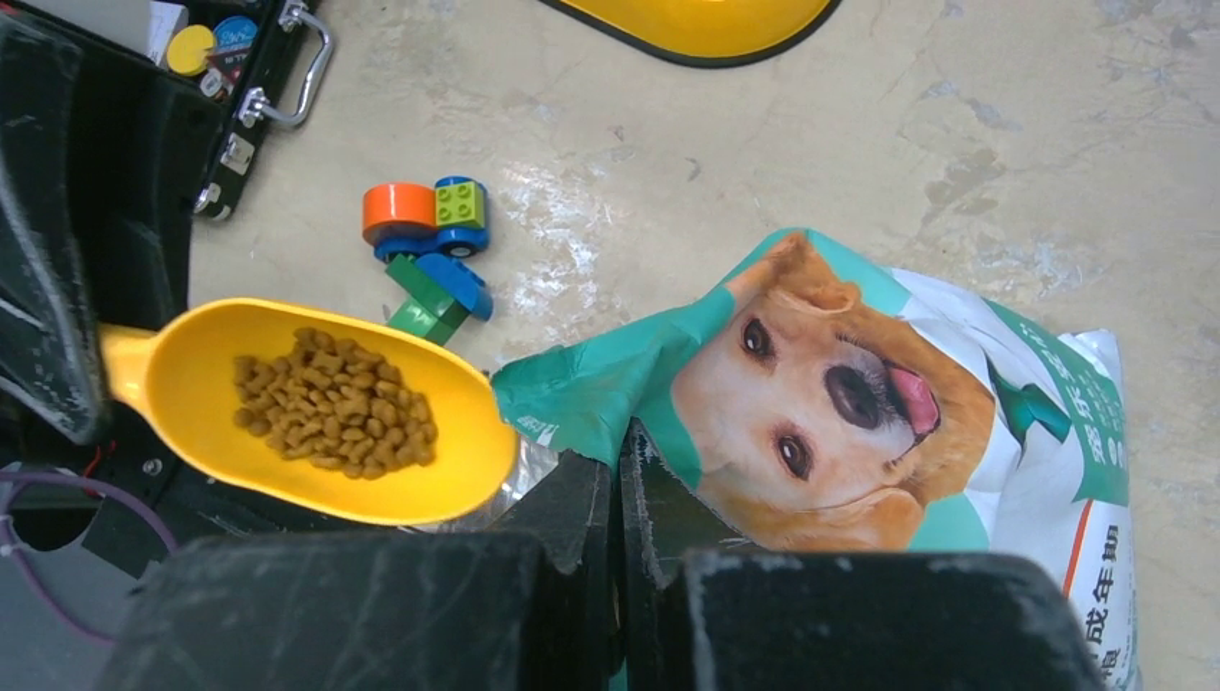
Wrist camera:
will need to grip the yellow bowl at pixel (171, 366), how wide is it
Probably around 2.3 inches.

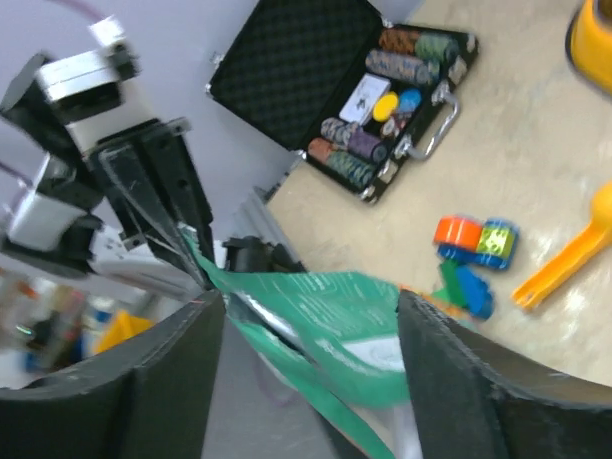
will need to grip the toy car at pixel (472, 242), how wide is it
Probably around 1.9 inches.

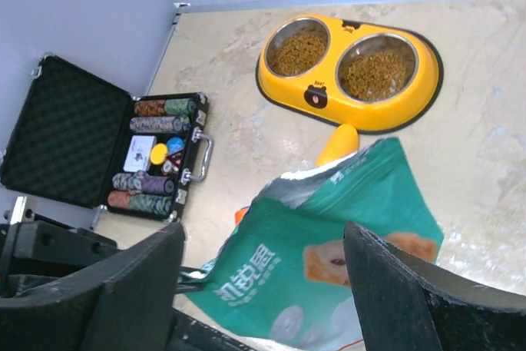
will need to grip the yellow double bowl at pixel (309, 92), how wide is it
Probably around 7.6 inches.

